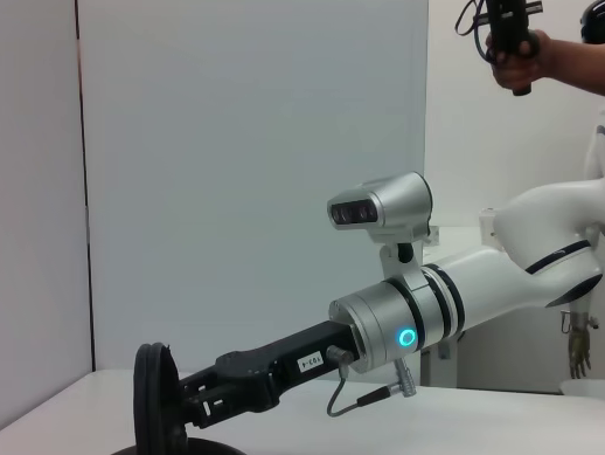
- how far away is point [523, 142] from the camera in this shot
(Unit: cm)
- 246.0 centimeters
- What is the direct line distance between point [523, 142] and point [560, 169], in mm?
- 152 millimeters
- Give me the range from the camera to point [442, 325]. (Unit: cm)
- 53.3 centimeters
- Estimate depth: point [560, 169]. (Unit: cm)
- 246.0 centimeters
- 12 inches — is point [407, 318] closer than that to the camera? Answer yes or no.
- no
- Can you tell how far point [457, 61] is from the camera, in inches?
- 97.8 inches
